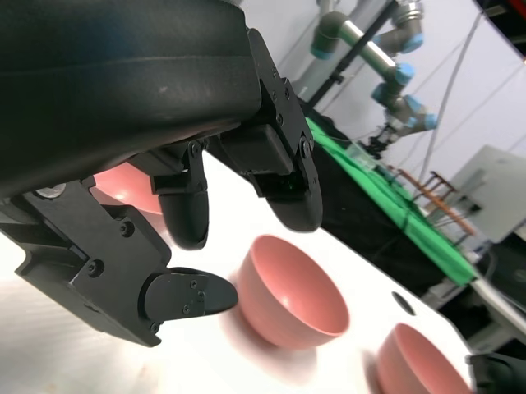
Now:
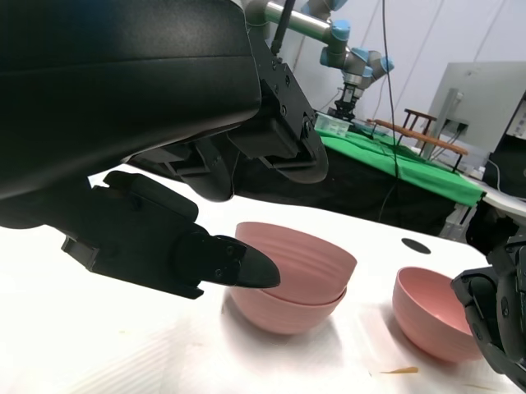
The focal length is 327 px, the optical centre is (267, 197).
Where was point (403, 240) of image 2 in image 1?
[393, 293]
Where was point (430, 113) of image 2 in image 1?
[451, 183]
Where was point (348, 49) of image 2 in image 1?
[403, 94]
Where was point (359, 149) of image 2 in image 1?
[378, 191]
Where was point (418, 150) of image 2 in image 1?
[426, 213]
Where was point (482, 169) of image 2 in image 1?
[478, 255]
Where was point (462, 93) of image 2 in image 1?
[487, 178]
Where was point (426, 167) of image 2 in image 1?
[431, 233]
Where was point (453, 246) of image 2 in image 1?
[436, 317]
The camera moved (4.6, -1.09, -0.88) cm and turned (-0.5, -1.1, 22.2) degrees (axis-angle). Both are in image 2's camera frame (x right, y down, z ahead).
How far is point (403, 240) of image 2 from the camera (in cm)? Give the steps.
In image 1: (393, 293)
Lens distortion: small
With the camera's turn undone = (393, 293) rotated by (0.5, 1.1, -22.2) degrees = (427, 235)
Shift in x = 427 - 403 = 24 px
Pixels from centre = 427 - 267 = 160 px
Depth = (focal length * move right - pixels from centre * move ahead) / shift = (327 * 4.6 - 160 * (-0.88)) / 24 = (1504.2 - (-140.8)) / 24 = 1645 / 24 = 68.5 cm
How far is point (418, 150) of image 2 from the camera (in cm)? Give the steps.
In image 1: (426, 213)
Lens distortion: small
With the camera's turn undone = (426, 213) rotated by (0.5, 1.1, -22.2) degrees = (427, 147)
Shift in x = 427 - 418 = 9 px, too small to triangulate
Estimated depth ≈ 165.8 cm
